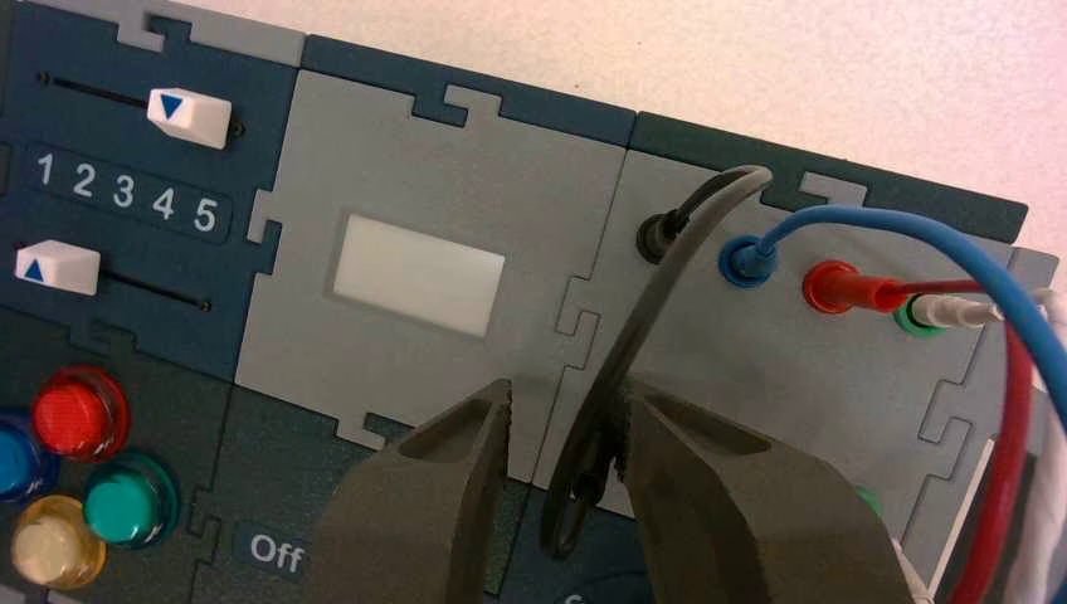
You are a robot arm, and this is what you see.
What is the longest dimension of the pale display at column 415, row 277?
Roughly 4.8 cm
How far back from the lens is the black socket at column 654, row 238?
Roughly 14.0 cm
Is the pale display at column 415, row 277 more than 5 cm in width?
No
